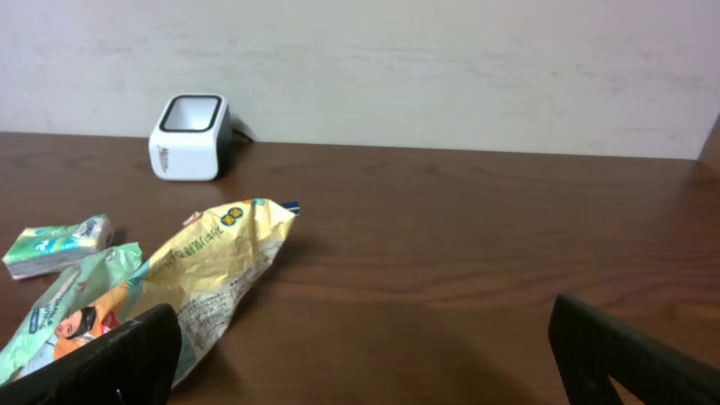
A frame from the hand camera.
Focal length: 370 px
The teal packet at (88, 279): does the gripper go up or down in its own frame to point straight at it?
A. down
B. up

A. down

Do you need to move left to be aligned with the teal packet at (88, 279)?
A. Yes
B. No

A. Yes

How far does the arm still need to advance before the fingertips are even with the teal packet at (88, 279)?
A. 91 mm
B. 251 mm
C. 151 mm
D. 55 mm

C. 151 mm

